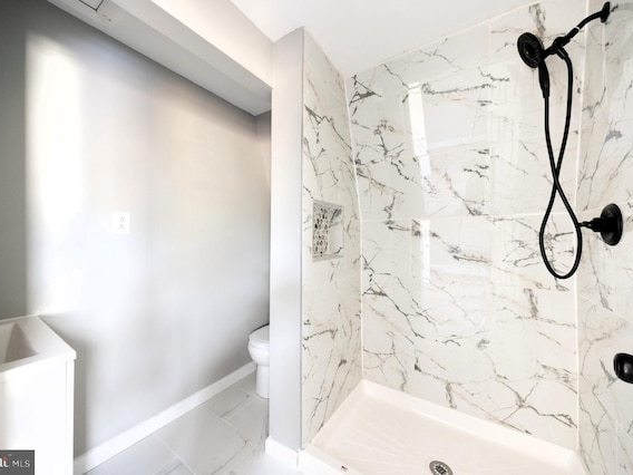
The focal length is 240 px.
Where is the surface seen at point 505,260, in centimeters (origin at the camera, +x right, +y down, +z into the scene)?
(110, 13, 141)

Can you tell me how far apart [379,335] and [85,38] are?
2.55 meters

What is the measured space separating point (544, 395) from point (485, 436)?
16.6 inches

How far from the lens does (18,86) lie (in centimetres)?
108

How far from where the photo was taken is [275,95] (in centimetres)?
140

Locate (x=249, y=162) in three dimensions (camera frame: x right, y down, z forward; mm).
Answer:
(-621, -686, 2179)

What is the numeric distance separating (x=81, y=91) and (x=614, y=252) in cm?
252

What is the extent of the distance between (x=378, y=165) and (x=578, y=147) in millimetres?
1008

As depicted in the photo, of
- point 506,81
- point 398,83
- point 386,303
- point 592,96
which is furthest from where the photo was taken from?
point 386,303

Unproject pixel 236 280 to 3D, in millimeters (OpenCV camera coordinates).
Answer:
(-705, 378, 2095)

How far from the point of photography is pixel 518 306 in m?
1.38

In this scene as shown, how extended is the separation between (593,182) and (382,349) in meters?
1.50

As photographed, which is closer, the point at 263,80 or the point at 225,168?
the point at 263,80

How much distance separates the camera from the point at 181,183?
5.51 ft

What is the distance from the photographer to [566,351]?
128 centimetres

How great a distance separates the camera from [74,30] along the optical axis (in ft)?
4.04

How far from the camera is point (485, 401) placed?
1466 mm

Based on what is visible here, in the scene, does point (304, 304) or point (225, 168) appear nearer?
point (304, 304)

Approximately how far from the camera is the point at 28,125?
3.62ft

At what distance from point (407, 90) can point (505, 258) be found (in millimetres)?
1166

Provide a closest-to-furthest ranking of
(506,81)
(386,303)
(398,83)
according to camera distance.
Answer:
(506,81), (398,83), (386,303)

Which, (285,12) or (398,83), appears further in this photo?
(398,83)

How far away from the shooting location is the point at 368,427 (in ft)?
5.06
